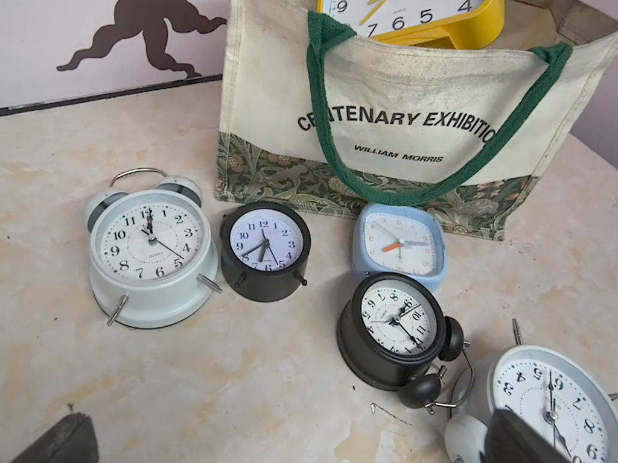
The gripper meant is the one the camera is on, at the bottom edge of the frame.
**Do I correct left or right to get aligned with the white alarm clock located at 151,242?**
left

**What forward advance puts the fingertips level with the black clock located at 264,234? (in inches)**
11.1 inches

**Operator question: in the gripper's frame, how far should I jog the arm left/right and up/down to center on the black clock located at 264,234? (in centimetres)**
1.8 centimetres left, 11.2 centimetres down

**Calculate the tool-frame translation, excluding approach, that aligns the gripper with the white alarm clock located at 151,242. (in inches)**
4.6 inches left, 3.9 inches down

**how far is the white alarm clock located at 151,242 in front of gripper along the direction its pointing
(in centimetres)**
24.5 centimetres

